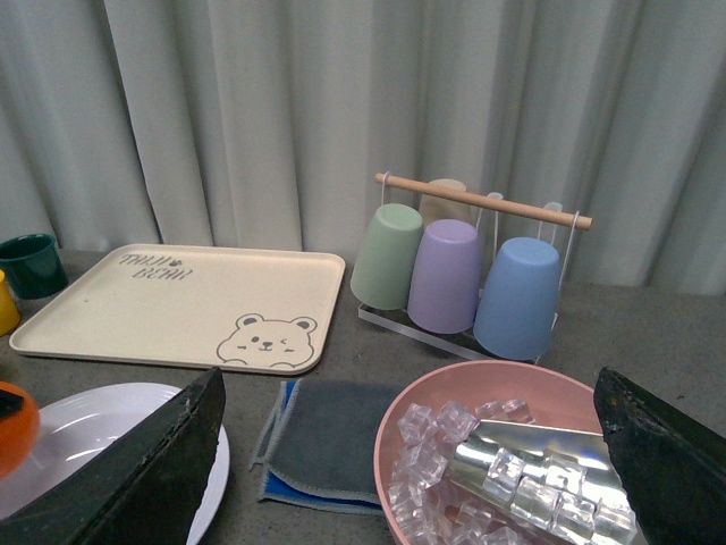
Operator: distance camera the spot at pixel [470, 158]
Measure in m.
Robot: Looks like 0.618 m.
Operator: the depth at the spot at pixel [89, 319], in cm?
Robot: 59.4 cm from the camera.
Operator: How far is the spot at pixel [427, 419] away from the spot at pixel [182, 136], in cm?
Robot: I get 52.0 cm.
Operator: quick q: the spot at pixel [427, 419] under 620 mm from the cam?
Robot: Yes.
